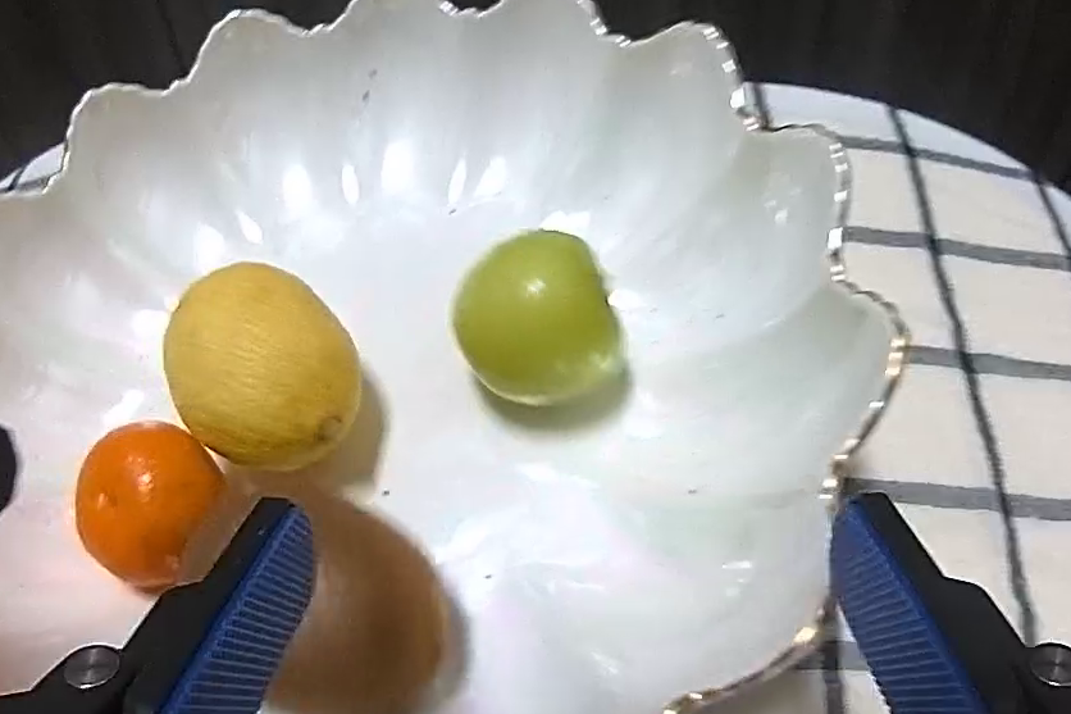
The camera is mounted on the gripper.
Since the lemon won't move, the white scalloped bowl near <867, 382> must go to the left in the image to meet it.
Left/right direction to push the lemon to the green fruit near <541, 318>: right.
The side of the image the white scalloped bowl near <867, 382> must move toward to reach the blurred brown kiwi is the left.
For horizontal centring in the image, the orange near <146, 487> has to move to the right.
The vertical direction in the picture that takes the green fruit near <541, 318> to the orange near <146, 487> is down.
Sliding the green fruit near <541, 318> over to the blurred brown kiwi would move it in the image in this vertical direction: down.
Along the image's vertical axis, the lemon is displaced from the orange near <146, 487> in this direction: up.
